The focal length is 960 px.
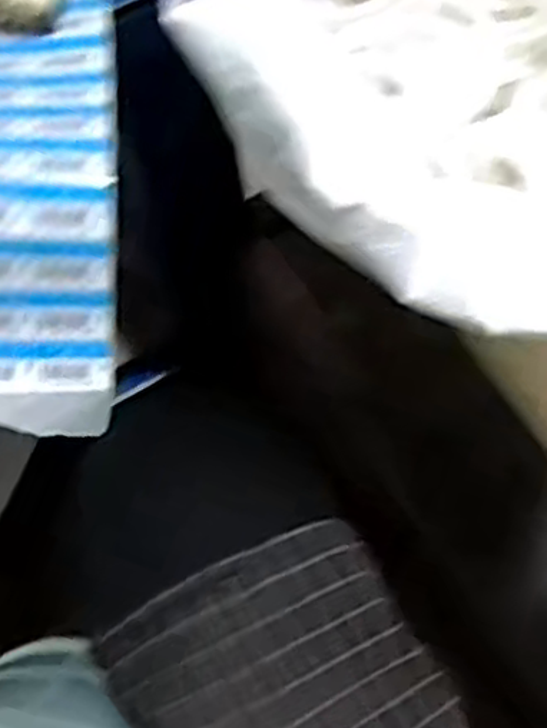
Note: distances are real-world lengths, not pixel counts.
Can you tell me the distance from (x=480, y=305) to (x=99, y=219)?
0.21 metres

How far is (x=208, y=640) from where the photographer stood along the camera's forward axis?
43.2 cm

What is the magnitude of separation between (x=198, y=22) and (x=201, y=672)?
0.894 feet

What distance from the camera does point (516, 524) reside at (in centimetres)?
98.6

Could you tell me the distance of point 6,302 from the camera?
0.49 m

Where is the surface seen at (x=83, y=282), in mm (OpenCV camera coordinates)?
(-93, -40, 491)

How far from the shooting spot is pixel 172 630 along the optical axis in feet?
1.42

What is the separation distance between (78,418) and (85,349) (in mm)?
38

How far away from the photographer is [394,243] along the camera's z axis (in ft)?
1.20

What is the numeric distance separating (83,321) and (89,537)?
0.51 meters

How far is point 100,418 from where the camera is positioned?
1.716ft

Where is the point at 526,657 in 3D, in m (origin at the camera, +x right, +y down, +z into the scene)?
(0.264, 0.308, 0.971)

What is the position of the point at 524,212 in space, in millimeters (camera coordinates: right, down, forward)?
(97, -58, 365)

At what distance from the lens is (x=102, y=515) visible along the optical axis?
0.97m

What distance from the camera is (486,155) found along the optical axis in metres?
0.41

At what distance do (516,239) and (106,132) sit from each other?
23.4 cm

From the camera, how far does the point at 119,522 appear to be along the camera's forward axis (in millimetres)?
983
